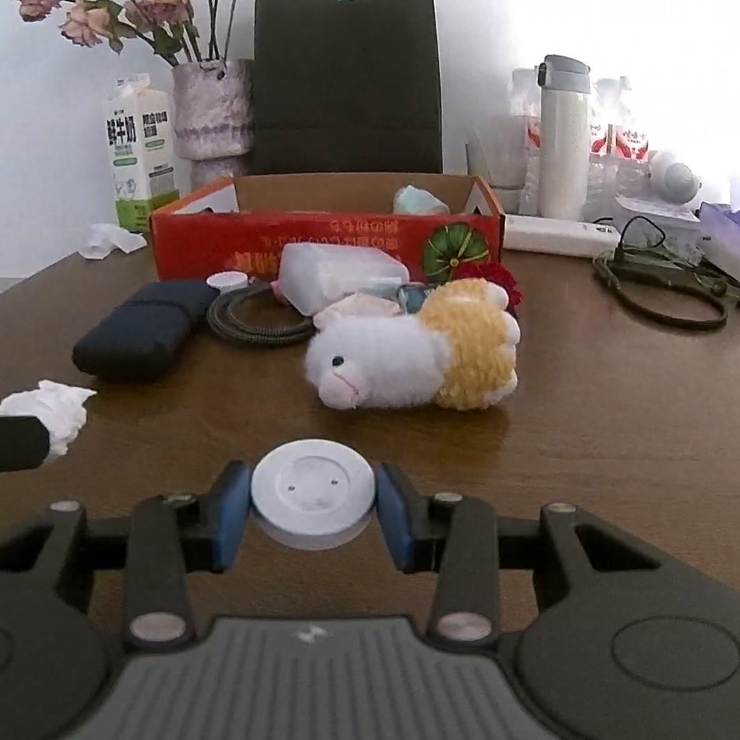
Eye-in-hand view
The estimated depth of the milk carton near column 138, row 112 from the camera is 643 mm.
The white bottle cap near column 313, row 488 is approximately 29 mm in width.
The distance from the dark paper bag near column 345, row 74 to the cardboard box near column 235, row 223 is 312 mm.
